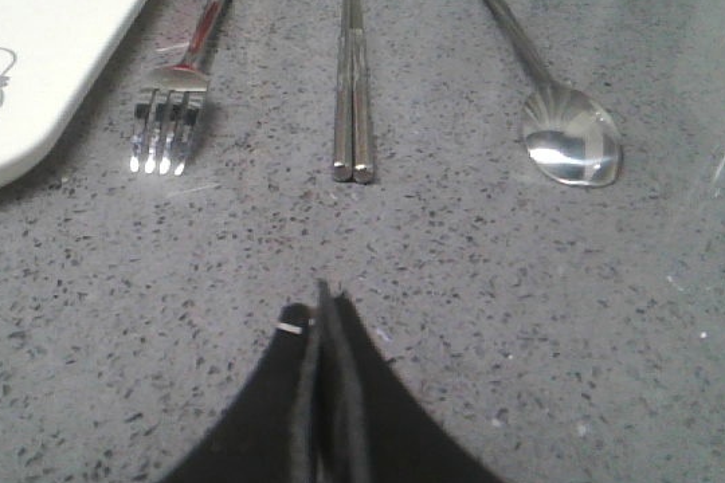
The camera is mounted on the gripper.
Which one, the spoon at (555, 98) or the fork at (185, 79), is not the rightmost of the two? the fork
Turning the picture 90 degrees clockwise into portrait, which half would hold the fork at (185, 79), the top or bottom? top
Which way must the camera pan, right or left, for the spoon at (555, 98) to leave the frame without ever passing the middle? left
